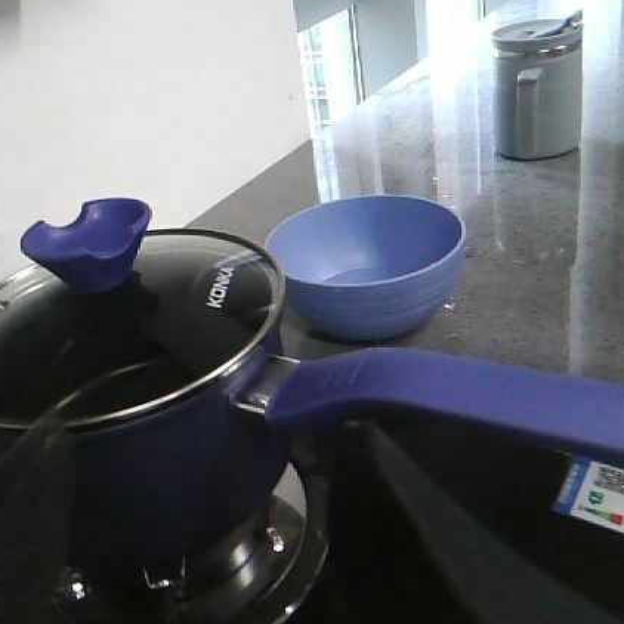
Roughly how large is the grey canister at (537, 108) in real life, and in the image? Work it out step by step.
Actual span: about 14.2 cm
Endpoints: (537, 19), (537, 157)
Apparent span = 157 - 19 = 138 px
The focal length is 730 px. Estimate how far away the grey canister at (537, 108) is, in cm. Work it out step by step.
Depth = focal length * actual span / apparent span = 730 * 14.2 / 138 = 75.1 cm
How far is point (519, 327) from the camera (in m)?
0.52
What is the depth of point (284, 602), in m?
0.35
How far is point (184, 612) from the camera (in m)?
0.35
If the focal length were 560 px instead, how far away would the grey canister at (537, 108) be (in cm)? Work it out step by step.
Depth = focal length * actual span / apparent span = 560 * 14.2 / 138 = 57.6 cm
